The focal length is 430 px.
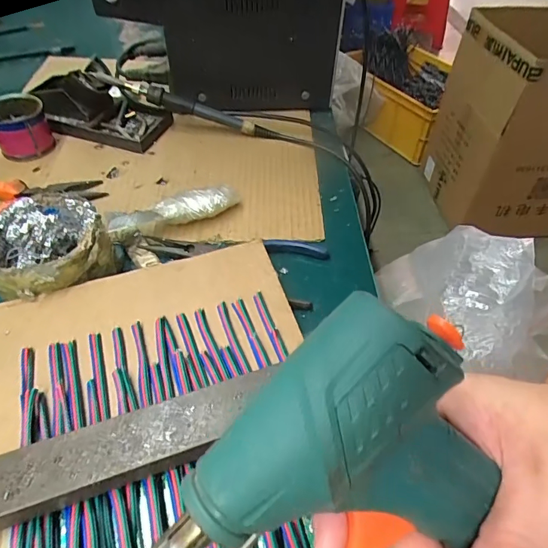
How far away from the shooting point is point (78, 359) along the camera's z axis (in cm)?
26.0

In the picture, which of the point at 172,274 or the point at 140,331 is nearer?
the point at 140,331

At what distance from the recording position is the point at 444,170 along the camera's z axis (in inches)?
58.52

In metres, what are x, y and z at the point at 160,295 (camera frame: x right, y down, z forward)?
(-0.077, 0.014, 0.291)

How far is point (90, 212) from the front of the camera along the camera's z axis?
0.321 metres

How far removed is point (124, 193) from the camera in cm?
41.8

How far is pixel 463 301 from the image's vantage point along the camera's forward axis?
513mm

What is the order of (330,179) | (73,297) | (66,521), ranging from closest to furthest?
(66,521), (73,297), (330,179)

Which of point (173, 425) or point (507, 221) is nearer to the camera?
point (173, 425)

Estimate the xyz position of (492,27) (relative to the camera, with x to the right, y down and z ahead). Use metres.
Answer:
(0.678, -0.766, 1.333)

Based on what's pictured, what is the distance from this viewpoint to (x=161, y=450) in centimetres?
20.4

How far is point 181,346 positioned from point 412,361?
0.171 metres

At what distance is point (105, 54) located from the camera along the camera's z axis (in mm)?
637

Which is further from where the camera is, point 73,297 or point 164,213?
point 164,213

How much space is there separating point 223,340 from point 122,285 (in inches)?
3.41

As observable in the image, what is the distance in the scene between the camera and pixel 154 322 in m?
0.276

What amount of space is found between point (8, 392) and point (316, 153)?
13.67 inches

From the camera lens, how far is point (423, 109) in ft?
5.215

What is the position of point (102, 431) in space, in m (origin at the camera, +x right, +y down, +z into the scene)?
(-0.084, 0.077, 0.211)

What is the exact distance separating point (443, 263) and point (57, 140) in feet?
1.726

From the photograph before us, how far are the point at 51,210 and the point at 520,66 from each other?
4.430ft

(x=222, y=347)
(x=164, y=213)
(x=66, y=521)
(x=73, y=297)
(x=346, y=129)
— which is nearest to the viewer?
(x=66, y=521)

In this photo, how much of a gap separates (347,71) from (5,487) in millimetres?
1738
